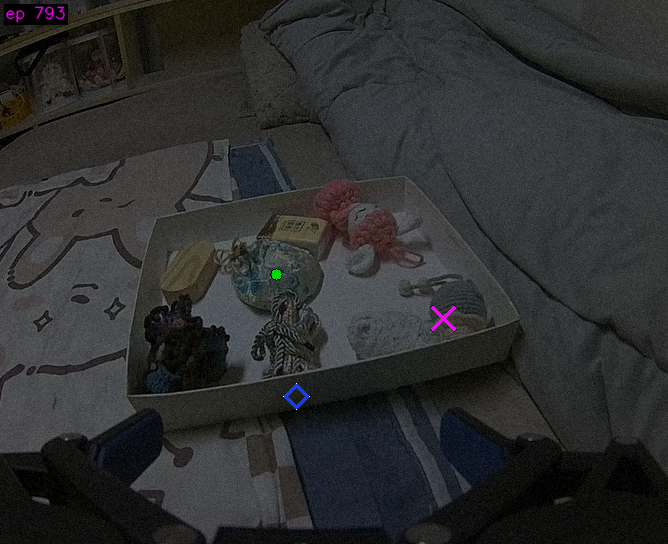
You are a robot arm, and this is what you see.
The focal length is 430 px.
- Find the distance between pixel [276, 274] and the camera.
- Pixel [276, 274] sits 41.0 cm from the camera.
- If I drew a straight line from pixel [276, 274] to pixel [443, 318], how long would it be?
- Pixel [276, 274] and pixel [443, 318] are 16.2 cm apart.
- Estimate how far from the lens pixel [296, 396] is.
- Looking through the camera, pixel [296, 396] is about 31.3 cm away.
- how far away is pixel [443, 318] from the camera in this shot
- Seen from the camera, pixel [443, 318] lies at a depth of 34.8 cm.
